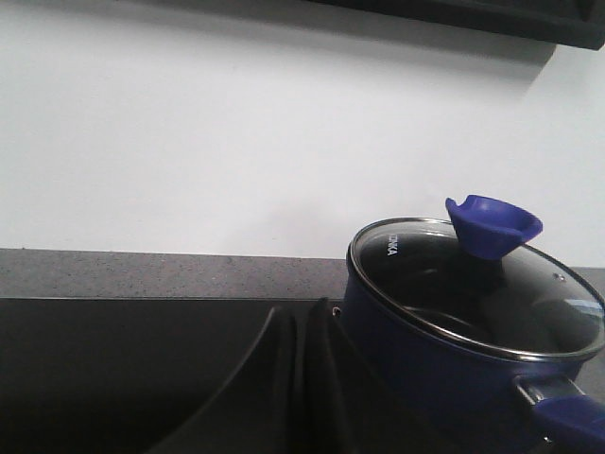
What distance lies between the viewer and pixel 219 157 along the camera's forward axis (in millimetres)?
527

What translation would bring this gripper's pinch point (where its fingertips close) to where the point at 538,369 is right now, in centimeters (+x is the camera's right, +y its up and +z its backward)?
(12.5, -5.2, -13.3)

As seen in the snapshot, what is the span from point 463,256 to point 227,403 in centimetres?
27.5

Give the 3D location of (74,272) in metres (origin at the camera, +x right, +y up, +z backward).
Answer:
(-0.244, -0.069, -0.502)

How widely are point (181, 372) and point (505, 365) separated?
0.870 feet

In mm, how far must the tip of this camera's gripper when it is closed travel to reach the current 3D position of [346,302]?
219

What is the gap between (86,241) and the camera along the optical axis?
539 millimetres

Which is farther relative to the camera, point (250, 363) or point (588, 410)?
point (588, 410)

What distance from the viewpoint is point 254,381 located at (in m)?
0.08

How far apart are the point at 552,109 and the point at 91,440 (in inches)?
23.48

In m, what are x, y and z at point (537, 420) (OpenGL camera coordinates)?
(0.117, -0.106, -0.236)

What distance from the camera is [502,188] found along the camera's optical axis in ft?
2.02

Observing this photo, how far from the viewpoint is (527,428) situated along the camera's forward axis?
26.8cm

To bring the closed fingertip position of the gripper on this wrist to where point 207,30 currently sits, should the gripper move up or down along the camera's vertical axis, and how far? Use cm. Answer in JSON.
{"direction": "up", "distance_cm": 21.1}

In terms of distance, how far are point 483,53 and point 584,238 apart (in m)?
0.33

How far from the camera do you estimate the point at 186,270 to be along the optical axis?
1.772ft

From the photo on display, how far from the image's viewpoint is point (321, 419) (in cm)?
8.0

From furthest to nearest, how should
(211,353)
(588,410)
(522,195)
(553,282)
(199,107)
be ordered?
(522,195), (199,107), (211,353), (553,282), (588,410)

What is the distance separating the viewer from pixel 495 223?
315 millimetres

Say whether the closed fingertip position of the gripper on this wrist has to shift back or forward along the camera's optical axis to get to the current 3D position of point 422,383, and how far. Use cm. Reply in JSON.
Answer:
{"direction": "forward", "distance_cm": 15.6}

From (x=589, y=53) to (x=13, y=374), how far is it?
68.2 centimetres

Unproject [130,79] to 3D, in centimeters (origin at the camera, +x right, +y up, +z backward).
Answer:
(-17.4, 13.0, -47.5)

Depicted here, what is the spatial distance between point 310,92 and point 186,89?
0.13 meters

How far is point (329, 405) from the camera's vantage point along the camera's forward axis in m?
0.07

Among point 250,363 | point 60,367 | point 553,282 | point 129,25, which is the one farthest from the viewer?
point 129,25

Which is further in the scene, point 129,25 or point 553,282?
point 129,25
